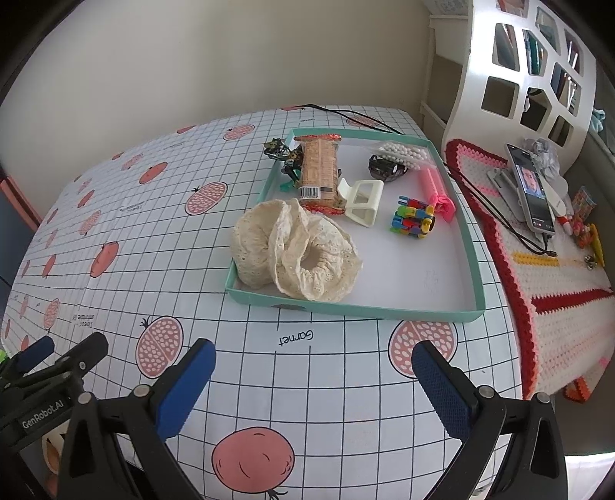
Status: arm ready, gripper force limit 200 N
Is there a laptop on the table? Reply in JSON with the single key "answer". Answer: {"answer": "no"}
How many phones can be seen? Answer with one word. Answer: One
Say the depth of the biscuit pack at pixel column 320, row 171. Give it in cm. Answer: 23.3
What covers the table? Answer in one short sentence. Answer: The table has a white cloth with a dark grid and red fruit pictures.
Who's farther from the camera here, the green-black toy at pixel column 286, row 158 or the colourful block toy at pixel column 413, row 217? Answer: green-black toy
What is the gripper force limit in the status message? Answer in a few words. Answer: It is 200 N
